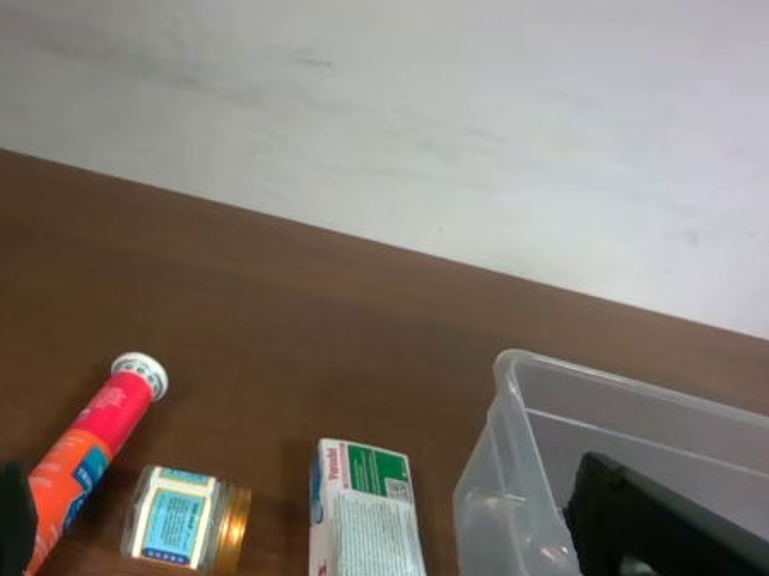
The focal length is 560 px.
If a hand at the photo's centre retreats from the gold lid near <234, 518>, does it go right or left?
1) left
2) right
2) right
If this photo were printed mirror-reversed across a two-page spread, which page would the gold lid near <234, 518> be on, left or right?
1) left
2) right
2) right
